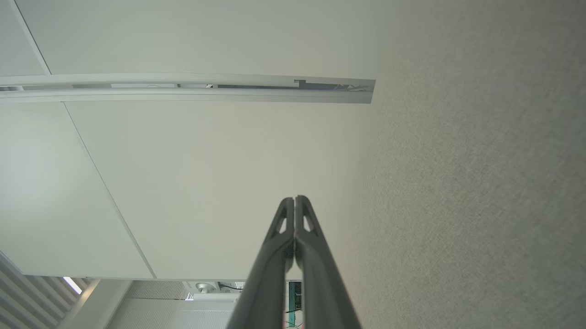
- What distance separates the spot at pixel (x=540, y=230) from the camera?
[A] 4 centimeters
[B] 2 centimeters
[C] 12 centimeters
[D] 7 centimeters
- [C] 12 centimeters
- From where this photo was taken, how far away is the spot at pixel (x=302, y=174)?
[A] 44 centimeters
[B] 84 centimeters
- [B] 84 centimeters
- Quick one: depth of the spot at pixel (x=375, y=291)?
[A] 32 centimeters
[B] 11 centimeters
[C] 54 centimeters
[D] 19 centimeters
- [A] 32 centimeters
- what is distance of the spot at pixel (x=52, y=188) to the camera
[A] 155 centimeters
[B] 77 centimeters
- [B] 77 centimeters
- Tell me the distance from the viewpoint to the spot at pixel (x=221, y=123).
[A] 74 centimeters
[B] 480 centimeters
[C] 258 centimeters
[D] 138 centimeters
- [A] 74 centimeters
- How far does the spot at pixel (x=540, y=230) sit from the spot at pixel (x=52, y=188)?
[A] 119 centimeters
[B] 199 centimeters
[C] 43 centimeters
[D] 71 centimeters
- [A] 119 centimeters
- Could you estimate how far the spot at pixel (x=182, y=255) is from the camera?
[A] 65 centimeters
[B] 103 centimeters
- [B] 103 centimeters
